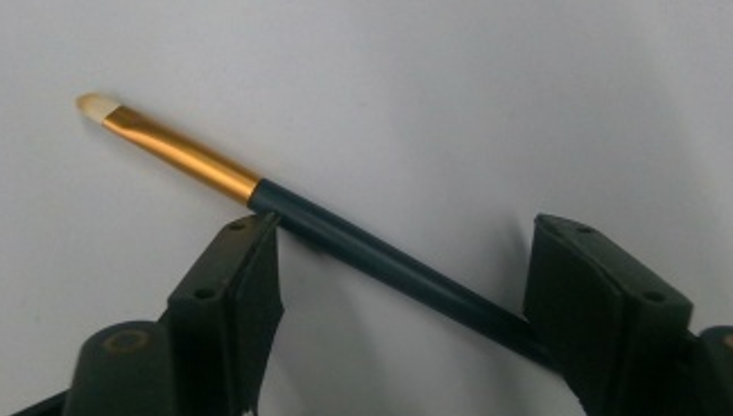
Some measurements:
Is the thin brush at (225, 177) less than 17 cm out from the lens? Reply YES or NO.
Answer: YES
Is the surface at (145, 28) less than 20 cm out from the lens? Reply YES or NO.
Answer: YES
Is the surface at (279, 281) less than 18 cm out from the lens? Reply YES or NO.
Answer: YES
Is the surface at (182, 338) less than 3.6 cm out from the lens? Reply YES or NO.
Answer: NO
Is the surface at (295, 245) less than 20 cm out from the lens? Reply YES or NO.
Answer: YES
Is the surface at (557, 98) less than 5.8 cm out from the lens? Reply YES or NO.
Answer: NO
